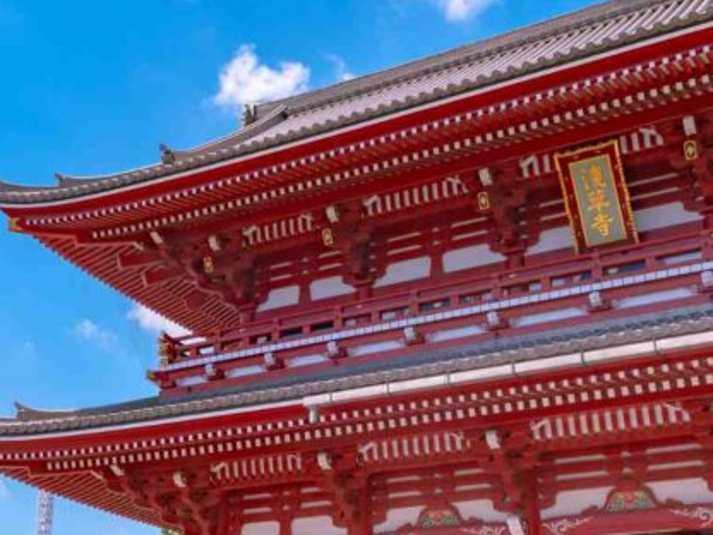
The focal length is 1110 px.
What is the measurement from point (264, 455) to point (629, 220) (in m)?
5.94

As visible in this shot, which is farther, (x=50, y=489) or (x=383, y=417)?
(x=50, y=489)

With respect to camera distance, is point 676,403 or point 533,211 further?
point 533,211

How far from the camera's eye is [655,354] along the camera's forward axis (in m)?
12.7

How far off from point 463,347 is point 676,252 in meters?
3.06

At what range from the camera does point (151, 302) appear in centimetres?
2086

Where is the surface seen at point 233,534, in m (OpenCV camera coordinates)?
(-1.86, 4.01, 16.77)

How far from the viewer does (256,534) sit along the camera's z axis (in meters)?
16.7

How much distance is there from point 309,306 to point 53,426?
4.33 m

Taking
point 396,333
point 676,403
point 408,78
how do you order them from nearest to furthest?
1. point 676,403
2. point 396,333
3. point 408,78

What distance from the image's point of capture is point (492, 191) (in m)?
16.1

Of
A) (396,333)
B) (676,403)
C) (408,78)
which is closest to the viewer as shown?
(676,403)

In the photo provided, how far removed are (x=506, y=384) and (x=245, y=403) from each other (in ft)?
11.5

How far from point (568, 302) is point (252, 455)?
4.84 meters

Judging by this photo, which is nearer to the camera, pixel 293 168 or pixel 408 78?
pixel 293 168

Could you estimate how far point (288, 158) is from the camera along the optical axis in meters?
16.2

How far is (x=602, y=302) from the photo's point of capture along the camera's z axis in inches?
589

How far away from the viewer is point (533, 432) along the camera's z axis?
47.4 feet

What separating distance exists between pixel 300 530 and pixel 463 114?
21.2 ft

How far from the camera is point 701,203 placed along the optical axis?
15.5m

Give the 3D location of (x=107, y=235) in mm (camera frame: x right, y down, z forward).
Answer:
(-4102, -520, 17980)

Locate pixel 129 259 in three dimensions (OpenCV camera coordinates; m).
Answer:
(-3.88, -0.13, 18.69)

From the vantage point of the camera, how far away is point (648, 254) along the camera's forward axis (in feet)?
50.3
